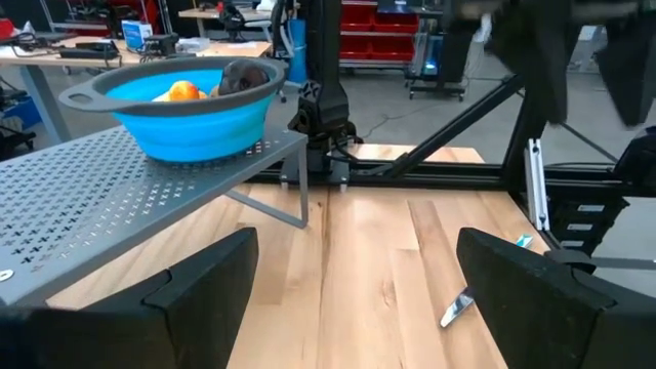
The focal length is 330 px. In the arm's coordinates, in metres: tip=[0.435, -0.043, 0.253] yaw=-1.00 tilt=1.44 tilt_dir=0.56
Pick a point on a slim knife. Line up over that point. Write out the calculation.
Slim knife: at (456, 309)
Where the gripper would land: below the image
Offset right in the image ~ 0.146 m
Offset up in the image ~ 0.188 m
Image right, in the arm's axes = (cos(yaw), sin(yaw)) = (cos(-1.00), sin(-1.00)) = (0.540, -0.841)
Image up, in the arm's axes = (-sin(yaw), cos(yaw)) = (0.841, 0.540)
Move = offset right * image right + offset up * image up = 0.146 * (0.540, -0.841) + 0.188 * (0.841, 0.540) = (0.237, -0.021) m
Goal = tip + move = (0.435, -0.043) + (0.237, -0.021) = (0.672, -0.064) m
Distance to move = sqrt(0.237**2 + (-0.021)**2) = 0.238 m
Lined up before moving (within 0.02 m)? 0.238 >= 0.02, so no
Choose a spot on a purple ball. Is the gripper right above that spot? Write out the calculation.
Purple ball: at (243, 74)
Where the gripper would land: below the image
Offset right in the image ~ -0.101 m
Offset up in the image ~ 0.270 m
Image right, in the arm's axes = (cos(yaw), sin(yaw)) = (cos(-1.00), sin(-1.00)) = (0.540, -0.841)
Image up, in the arm's axes = (-sin(yaw), cos(yaw)) = (0.841, 0.540)
Move = offset right * image right + offset up * image up = -0.101 * (0.540, -0.841) + 0.270 * (0.841, 0.540) = (0.173, 0.231) m
Goal = tip + move = (0.435, -0.043) + (0.173, 0.231) = (0.608, 0.188) m
Distance to move = sqrt(0.173**2 + 0.231**2) = 0.289 m
Lined up (within 0.02 m)? 0.289 >= 0.02, so no
